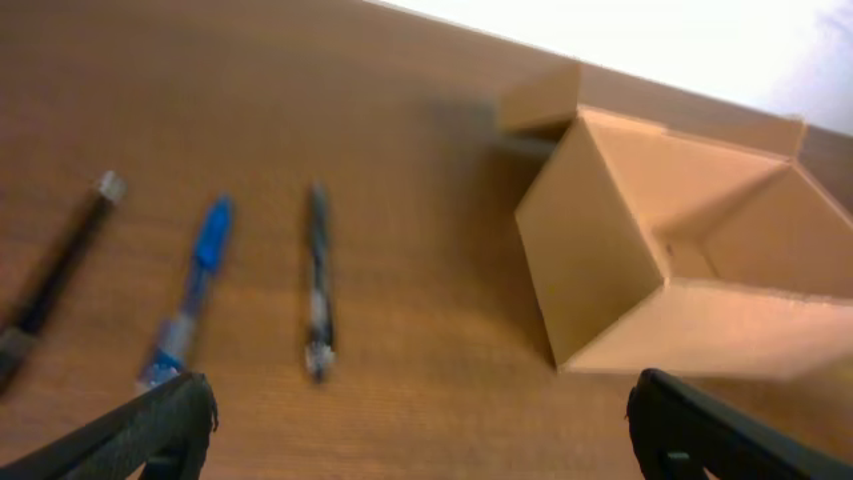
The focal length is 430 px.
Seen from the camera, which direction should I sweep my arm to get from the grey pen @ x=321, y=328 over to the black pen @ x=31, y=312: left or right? left
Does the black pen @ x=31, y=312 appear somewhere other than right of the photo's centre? yes
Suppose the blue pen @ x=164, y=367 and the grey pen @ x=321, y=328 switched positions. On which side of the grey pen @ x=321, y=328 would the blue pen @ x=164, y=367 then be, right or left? right
